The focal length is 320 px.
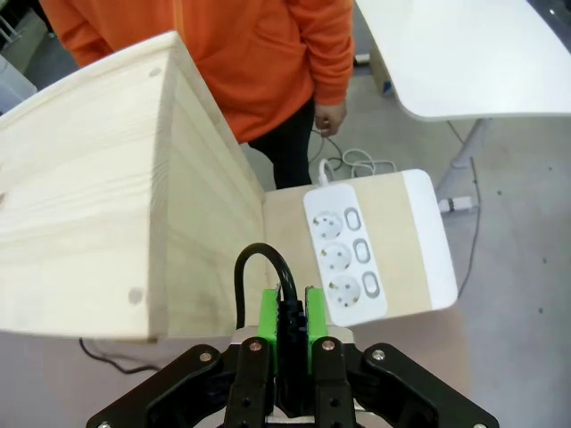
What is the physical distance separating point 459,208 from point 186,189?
4.632 ft

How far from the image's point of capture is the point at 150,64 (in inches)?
7.43

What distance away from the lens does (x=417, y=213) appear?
0.419m

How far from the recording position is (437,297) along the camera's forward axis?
0.379 metres

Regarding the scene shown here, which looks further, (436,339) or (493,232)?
(493,232)

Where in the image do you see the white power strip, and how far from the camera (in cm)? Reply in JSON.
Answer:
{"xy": [345, 254], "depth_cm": 38.0}

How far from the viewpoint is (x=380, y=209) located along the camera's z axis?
16.95 inches

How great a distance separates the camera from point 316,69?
506mm

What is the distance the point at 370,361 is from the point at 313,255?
33.1 cm

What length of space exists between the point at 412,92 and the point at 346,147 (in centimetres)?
99.7

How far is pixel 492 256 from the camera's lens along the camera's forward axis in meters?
1.241

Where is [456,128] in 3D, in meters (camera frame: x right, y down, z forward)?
(0.897, -0.492, 1.487)

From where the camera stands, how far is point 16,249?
0.534 feet

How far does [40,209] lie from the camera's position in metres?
0.168

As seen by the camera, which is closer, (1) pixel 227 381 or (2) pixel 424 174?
(1) pixel 227 381

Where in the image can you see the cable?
(260, 249)

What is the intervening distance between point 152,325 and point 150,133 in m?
0.105

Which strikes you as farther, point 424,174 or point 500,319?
point 500,319

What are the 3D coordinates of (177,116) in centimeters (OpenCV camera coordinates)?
(-7.1, -6.9, 19.5)
